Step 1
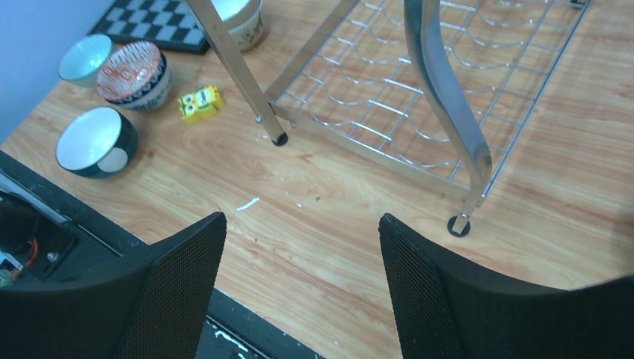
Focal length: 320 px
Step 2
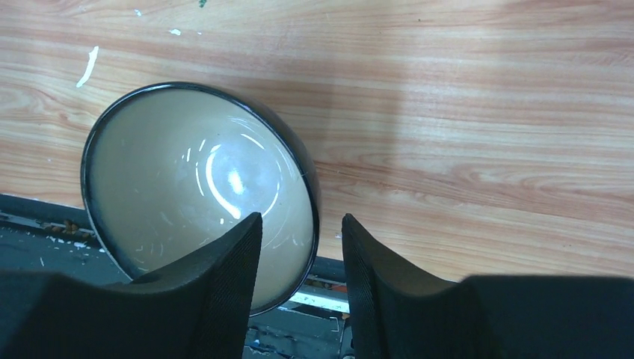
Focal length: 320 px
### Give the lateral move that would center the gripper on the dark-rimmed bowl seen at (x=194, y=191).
Approximately 6.4 cm to the left.

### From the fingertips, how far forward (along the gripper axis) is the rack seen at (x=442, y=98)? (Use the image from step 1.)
Around 7.1 cm forward.

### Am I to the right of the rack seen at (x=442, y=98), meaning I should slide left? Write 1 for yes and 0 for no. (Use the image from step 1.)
0

